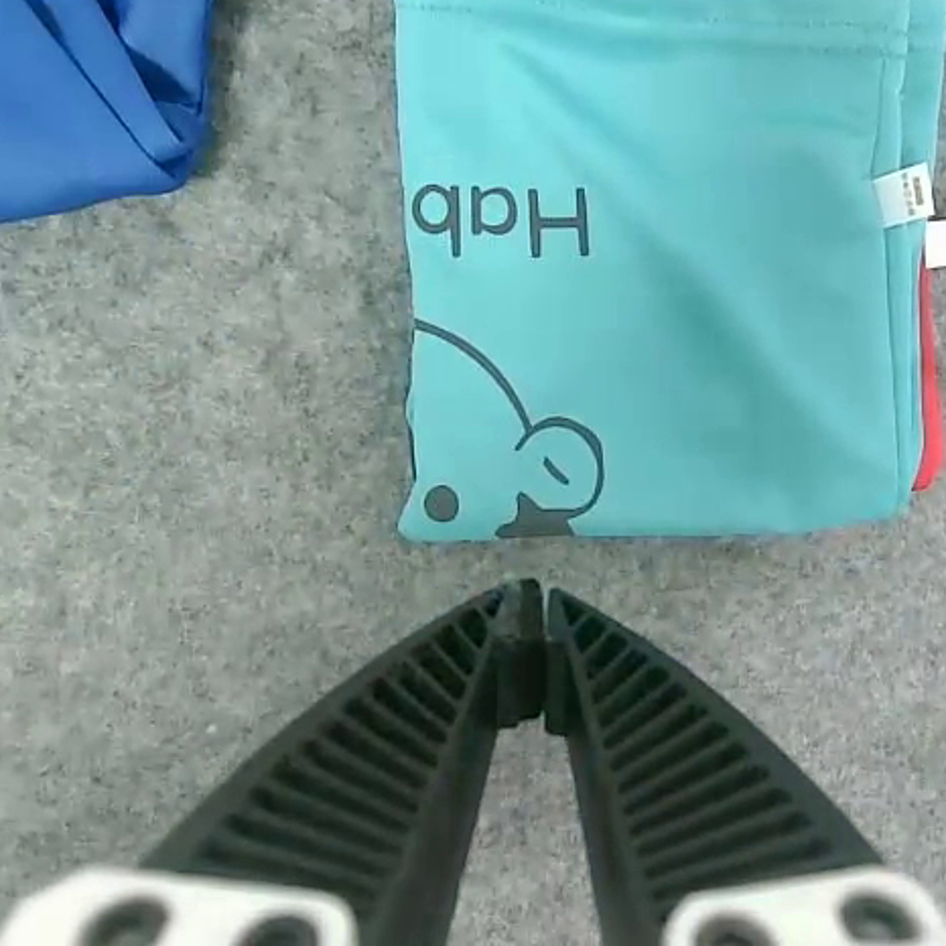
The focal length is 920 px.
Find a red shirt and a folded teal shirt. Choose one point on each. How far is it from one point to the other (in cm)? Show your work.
Red shirt: pixel (926, 378), depth ≈ 27.5 cm
Folded teal shirt: pixel (646, 277), depth ≈ 25.3 cm
Difference in the image plane ≈ 8.9 cm
Depth difference = 27.5 - 25.3 = 2.2 cm
Total distance = sqrt(difference in the image plane^2 + depth difference^2) = sqrt(8.9^2 + 2.2^2) = 9.2 cm
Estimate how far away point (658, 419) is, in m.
0.256
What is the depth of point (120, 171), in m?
0.251
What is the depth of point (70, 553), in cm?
26.1
